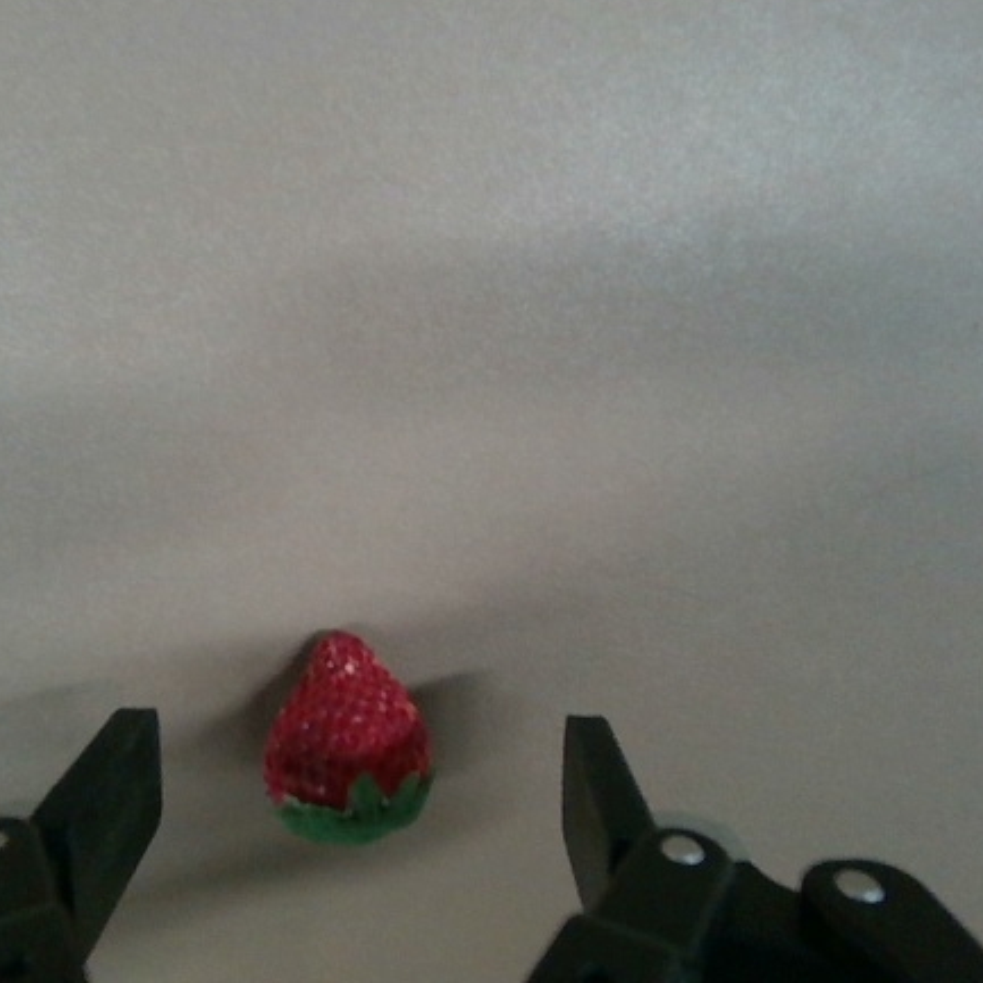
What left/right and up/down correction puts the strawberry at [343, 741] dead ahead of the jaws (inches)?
left by 0.1 inches, up by 0.5 inches

